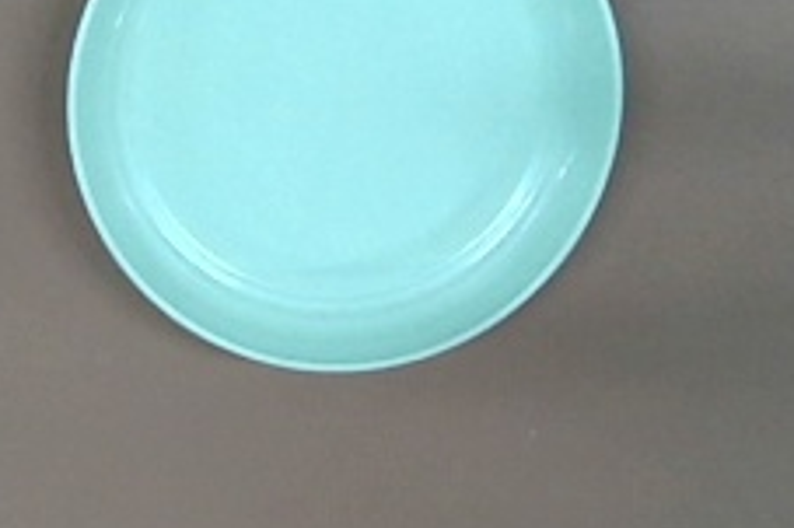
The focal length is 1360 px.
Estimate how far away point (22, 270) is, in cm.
52.7
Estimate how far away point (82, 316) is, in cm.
53.3
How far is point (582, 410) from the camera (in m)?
0.550
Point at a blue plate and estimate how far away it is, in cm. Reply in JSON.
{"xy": [348, 85], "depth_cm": 50.0}
